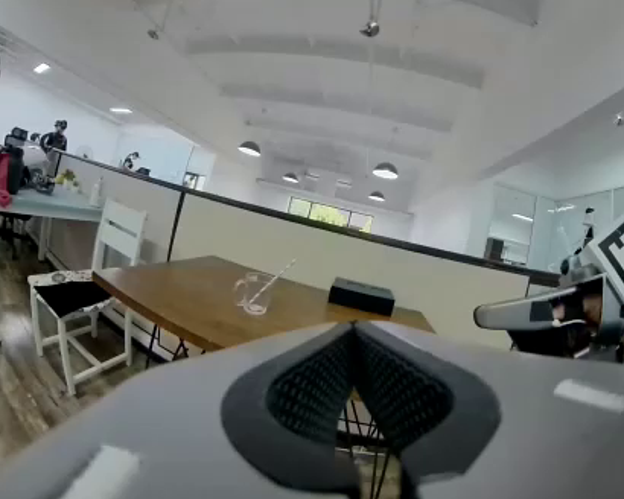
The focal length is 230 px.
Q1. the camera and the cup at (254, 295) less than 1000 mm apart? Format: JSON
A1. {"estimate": true}

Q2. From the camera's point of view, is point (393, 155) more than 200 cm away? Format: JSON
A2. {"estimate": true}

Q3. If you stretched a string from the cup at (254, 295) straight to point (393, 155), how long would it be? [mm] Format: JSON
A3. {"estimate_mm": 5660}

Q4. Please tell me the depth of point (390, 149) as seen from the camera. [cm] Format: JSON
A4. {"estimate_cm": 496.2}

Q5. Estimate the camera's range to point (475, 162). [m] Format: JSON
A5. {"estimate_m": 2.700}

